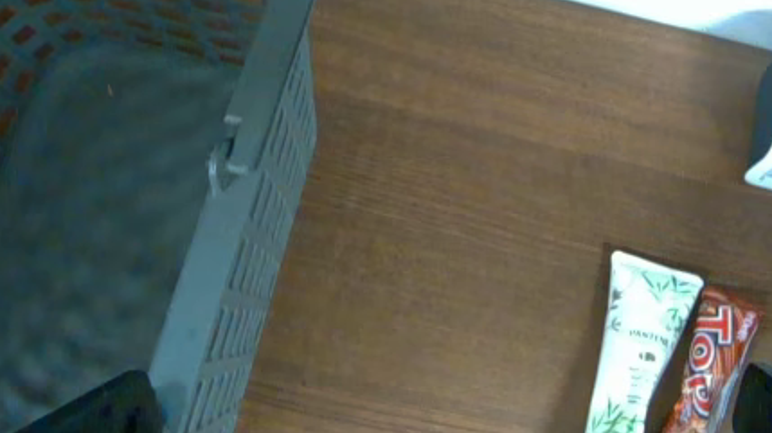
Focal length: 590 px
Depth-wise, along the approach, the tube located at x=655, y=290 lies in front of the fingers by 13 inches.
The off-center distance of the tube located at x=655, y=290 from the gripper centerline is 7 inches right.
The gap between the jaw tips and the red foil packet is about 18 inches.
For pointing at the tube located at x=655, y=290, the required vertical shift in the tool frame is down.
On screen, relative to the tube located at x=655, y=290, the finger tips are lower.
